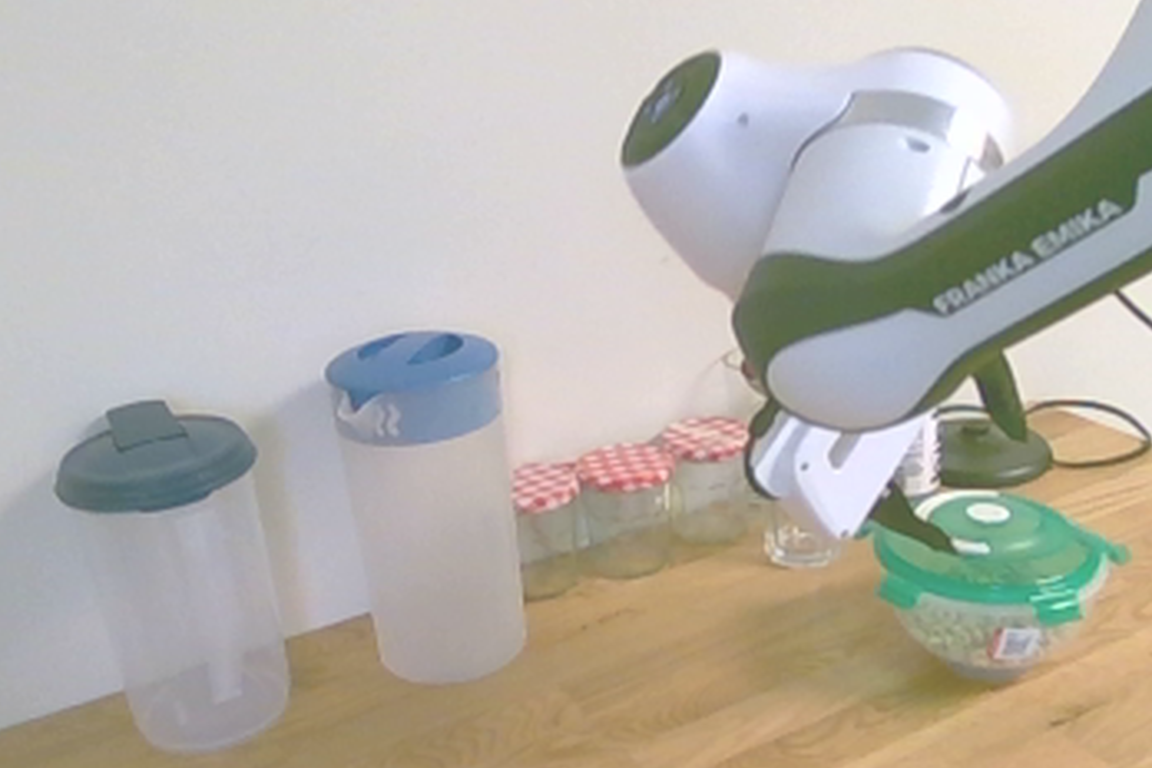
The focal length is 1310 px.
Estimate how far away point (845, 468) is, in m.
0.726
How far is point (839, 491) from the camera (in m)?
0.728
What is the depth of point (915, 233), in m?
0.496
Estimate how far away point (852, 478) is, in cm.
73.1
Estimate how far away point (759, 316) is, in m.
0.544
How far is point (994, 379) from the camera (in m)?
0.790
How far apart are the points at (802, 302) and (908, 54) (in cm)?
14.0
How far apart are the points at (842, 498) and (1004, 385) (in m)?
0.145
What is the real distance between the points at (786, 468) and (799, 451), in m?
0.011
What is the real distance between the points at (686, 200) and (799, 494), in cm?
18.3
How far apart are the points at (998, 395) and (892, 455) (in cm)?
9.8
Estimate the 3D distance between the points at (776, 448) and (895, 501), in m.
0.100
